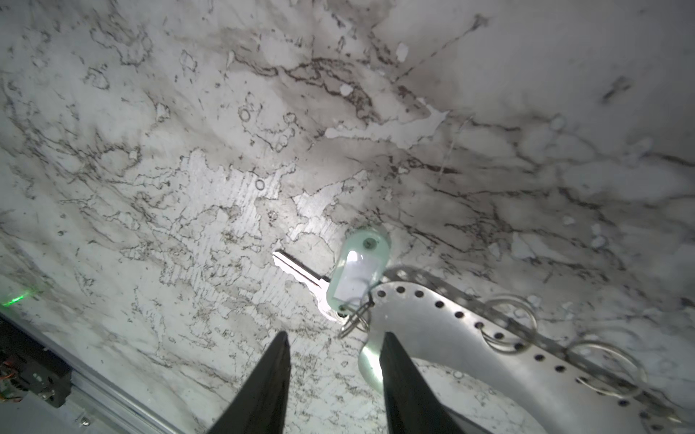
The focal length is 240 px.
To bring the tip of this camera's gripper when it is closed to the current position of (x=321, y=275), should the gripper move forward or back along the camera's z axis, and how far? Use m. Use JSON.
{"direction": "forward", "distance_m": 0.037}

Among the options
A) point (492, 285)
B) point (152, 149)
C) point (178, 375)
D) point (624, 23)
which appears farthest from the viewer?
point (178, 375)

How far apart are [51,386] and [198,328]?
8.58 inches

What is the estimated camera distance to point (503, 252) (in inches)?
4.07

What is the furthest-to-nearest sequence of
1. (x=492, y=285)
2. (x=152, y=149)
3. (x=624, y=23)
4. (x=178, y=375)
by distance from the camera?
(x=178, y=375)
(x=152, y=149)
(x=492, y=285)
(x=624, y=23)

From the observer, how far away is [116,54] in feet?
0.382

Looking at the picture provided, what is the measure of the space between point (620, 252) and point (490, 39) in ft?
0.297

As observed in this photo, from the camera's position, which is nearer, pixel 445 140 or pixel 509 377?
pixel 445 140

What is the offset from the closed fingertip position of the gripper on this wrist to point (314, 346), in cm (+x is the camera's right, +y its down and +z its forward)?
(-1.3, 2.9, 5.5)

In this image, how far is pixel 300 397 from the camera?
6.63 inches

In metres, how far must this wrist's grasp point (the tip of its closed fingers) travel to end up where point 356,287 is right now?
0.034

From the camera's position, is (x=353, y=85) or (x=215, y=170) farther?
(x=215, y=170)

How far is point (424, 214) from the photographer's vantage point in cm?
10.6

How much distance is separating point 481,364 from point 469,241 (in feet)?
0.207

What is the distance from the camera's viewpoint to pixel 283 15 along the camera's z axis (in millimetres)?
94

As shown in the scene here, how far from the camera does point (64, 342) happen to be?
226mm

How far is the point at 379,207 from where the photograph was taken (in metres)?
0.110

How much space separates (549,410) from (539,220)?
0.097 metres

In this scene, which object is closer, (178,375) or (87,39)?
(87,39)

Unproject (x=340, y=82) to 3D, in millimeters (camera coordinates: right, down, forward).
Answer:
(1, -47, 97)

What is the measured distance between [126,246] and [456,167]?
0.662ft

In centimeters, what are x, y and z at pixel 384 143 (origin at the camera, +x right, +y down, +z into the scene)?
(2.0, -2.5, 10.1)

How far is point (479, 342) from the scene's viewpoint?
0.116m

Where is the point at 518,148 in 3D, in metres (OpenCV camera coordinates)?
(0.067, -0.021, 0.090)

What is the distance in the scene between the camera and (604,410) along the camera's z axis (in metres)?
0.113

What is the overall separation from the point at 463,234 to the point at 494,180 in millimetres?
24

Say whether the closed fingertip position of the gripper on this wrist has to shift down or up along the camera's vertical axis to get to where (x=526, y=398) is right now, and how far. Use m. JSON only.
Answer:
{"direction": "down", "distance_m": 0.040}
